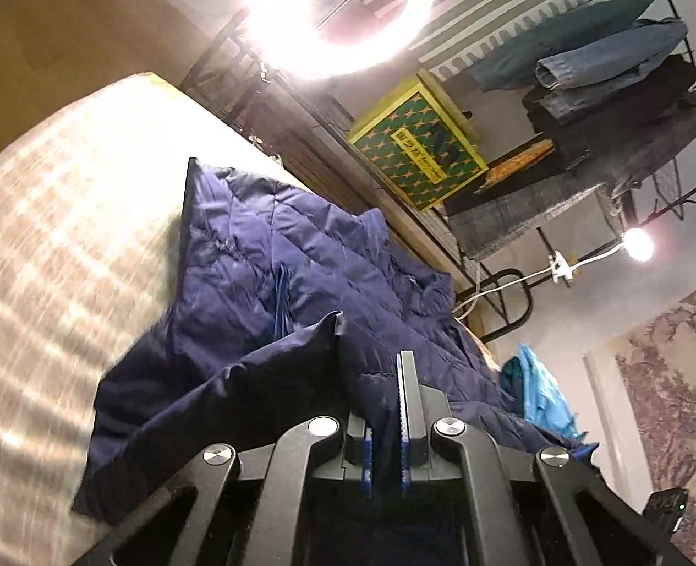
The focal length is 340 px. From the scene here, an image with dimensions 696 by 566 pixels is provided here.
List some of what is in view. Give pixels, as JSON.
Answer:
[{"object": "checked bed cover", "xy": [47, 235]}]

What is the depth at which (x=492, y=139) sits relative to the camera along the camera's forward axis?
3.352 ft

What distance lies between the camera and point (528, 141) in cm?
95.0

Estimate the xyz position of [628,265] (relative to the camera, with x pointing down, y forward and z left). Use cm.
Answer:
(-7.7, 122.1, -133.5)

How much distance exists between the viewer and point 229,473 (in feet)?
0.215

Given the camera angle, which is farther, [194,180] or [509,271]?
[509,271]

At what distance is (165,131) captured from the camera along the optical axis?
0.326 meters

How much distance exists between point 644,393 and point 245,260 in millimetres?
1490

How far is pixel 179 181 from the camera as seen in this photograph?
31.5 centimetres

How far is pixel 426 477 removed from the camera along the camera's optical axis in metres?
0.069

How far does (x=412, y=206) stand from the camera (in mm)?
1033

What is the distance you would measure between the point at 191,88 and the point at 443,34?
713mm

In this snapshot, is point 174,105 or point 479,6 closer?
point 174,105

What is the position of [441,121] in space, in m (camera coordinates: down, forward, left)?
(-0.443, 0.831, -0.247)

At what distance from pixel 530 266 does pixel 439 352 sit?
3.852ft

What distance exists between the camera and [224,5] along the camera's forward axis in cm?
88.1

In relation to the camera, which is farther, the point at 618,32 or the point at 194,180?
the point at 618,32

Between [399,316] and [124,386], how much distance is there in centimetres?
34.0
